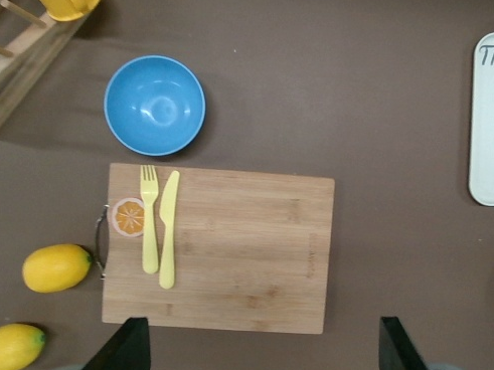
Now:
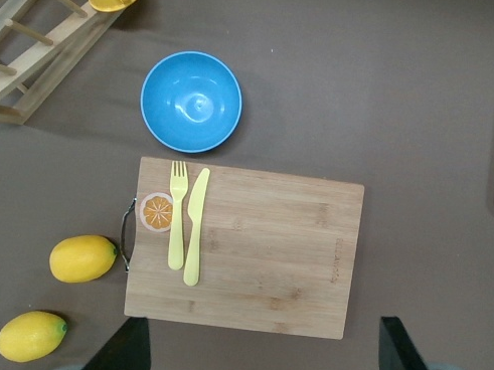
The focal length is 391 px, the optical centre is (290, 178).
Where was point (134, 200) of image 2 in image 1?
[106, 207]
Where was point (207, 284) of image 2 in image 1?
[184, 286]
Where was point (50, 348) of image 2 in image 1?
[29, 360]
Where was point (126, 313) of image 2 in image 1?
[104, 320]
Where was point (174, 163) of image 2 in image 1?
[143, 167]
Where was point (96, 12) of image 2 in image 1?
[55, 22]
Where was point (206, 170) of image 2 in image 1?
[176, 172]
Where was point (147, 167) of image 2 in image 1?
[116, 173]
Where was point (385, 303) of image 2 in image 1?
[364, 295]
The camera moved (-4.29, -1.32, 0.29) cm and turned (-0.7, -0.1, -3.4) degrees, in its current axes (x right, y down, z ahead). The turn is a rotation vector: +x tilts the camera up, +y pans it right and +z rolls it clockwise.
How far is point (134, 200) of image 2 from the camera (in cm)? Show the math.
Same point in image 1: (106, 207)
Lens distortion: small
With the camera's turn undone = (106, 207) rotated by (0.7, 0.1, 3.4) degrees = (106, 191)
Shift in x = 106 - 134 = -28 px
Pixels from centre = 106 - 290 = -184 px
Depth = (focal length * move right - pixels from centre * move ahead) / shift = (391 * (-4.29) - (-184) * 0.29) / (-28) = (-1677.39 - (-53.36)) / (-28) = -1624.03 / (-28) = 58.0 cm
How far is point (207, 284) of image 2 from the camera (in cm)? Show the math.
Same point in image 1: (184, 286)
Lens distortion: small
With the camera's turn undone = (184, 286) rotated by (0.7, 0.1, 3.4) degrees = (179, 274)
Shift in x = 179 - 207 = -28 px
Pixels from centre = 179 - 290 = -111 px
Depth = (focal length * move right - pixels from centre * move ahead) / shift = (391 * (-4.29) - (-111) * 0.29) / (-28) = (-1677.39 - (-32.19)) / (-28) = -1645.2 / (-28) = 58.8 cm
